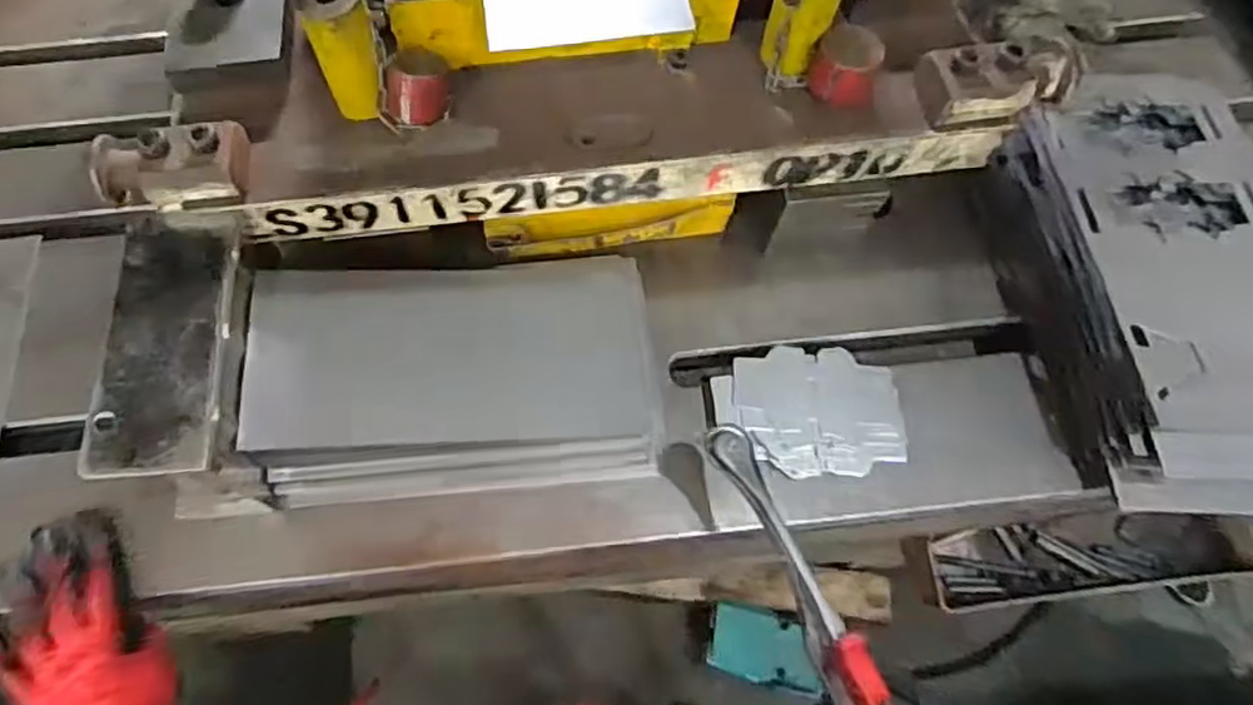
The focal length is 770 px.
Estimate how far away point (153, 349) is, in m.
0.453
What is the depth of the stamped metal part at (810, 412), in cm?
53.9
